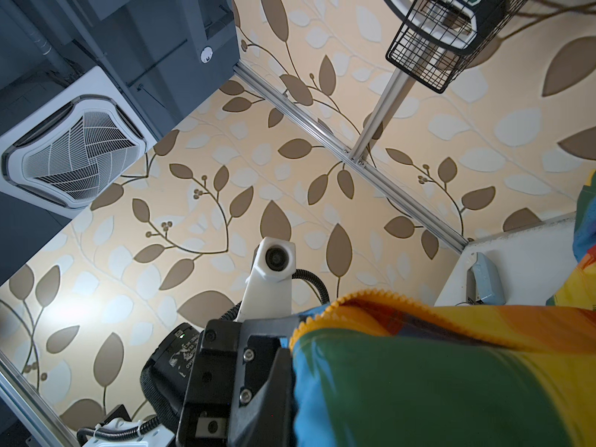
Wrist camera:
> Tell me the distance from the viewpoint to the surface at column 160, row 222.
74.0 cm.
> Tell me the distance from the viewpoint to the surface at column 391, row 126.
64.5 cm.
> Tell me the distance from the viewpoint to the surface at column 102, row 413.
61.4 cm.
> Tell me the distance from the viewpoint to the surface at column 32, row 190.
168.7 cm.
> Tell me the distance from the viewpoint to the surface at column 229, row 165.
80.6 cm.
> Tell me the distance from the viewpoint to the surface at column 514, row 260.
53.2 cm.
